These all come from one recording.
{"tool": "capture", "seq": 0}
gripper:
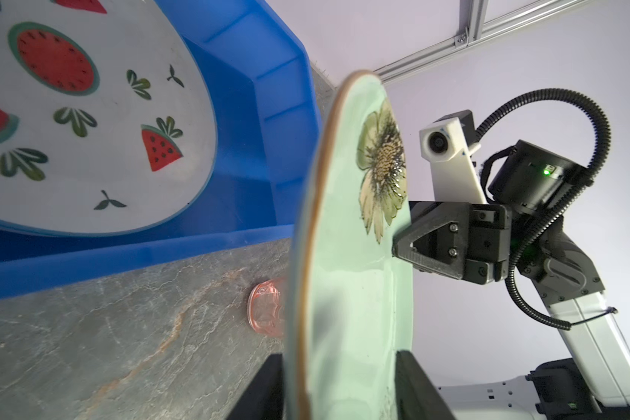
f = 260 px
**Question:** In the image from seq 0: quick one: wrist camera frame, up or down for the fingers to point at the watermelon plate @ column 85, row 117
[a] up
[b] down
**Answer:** a

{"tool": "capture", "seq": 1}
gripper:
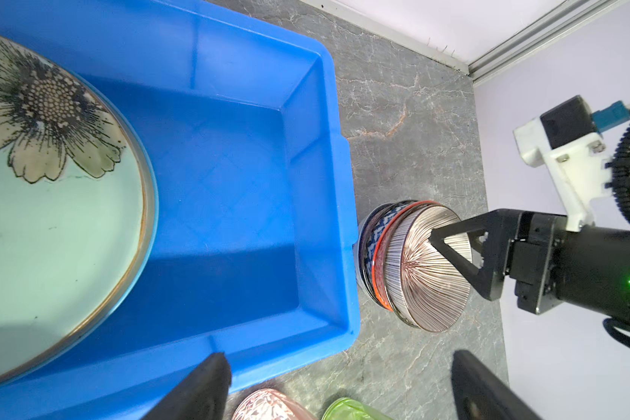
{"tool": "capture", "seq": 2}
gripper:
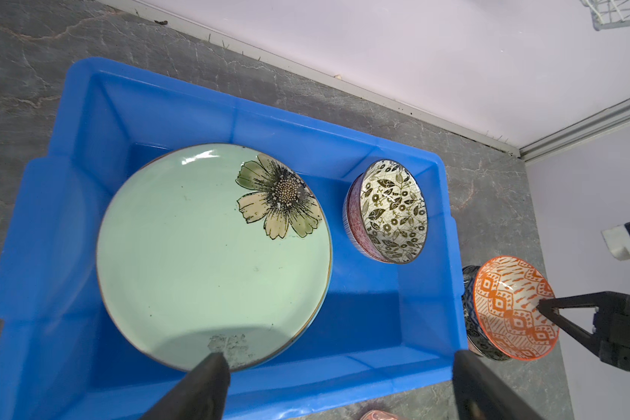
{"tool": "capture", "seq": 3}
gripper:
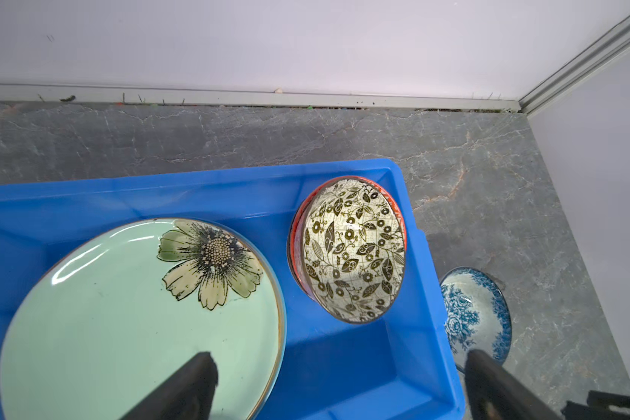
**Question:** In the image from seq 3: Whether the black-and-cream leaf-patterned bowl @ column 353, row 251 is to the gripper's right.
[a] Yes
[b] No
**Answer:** a

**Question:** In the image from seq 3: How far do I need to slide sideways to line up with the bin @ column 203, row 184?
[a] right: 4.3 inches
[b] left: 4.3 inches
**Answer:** b

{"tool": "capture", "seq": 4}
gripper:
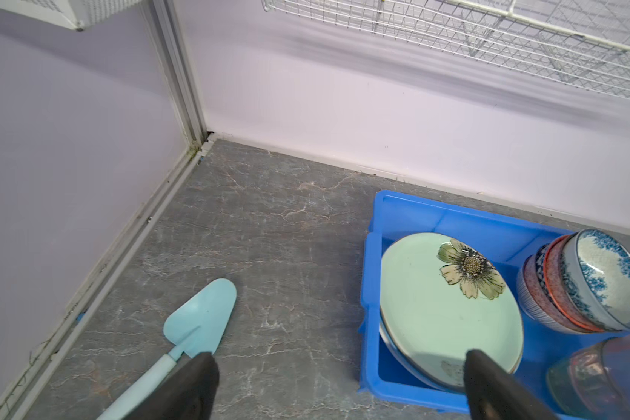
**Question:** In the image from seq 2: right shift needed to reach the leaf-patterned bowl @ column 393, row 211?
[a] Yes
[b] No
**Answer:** a

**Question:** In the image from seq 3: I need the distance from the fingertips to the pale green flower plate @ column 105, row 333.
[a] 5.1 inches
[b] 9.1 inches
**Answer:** b

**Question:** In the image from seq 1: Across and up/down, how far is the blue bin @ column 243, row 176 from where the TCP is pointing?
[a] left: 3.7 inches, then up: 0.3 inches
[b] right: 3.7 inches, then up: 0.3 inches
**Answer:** a

